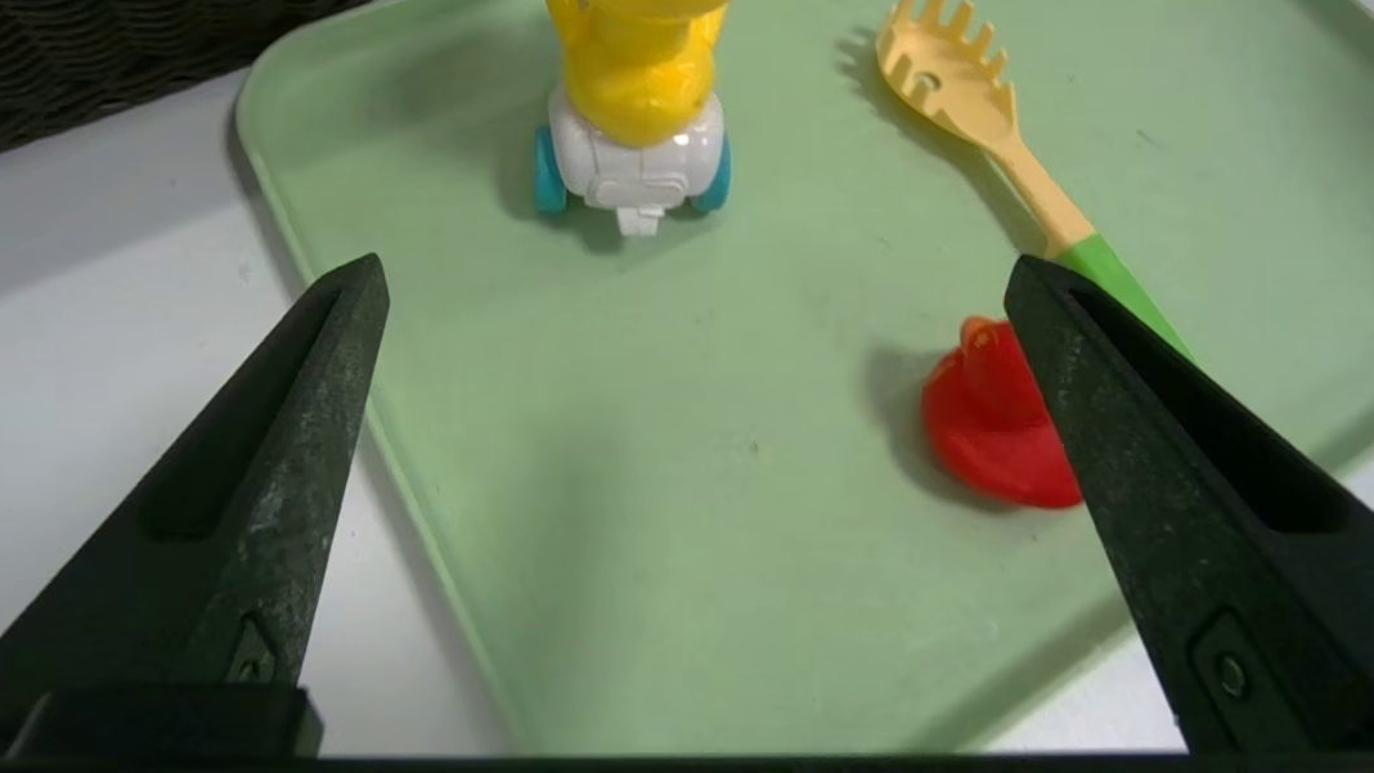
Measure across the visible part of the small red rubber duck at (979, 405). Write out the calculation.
Actual size ≈ 4.4 cm
Edge pixels: (956, 348), (1020, 505)
Apparent size = √((1020 − 956)² + (505 − 348)²) = 170 px
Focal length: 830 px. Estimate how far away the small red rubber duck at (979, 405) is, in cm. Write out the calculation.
Depth = focal length × actual size ÷ apparent size = 830 × 4.4 ÷ 170 = 21.5 cm
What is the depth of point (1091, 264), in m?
0.248
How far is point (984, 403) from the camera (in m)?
0.209
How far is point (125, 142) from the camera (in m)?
0.258
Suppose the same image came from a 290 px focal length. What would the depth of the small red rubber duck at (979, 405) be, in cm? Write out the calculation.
Depth = focal length × actual size ÷ apparent size = 290 × 4.4 ÷ 170 = 7.5 cm
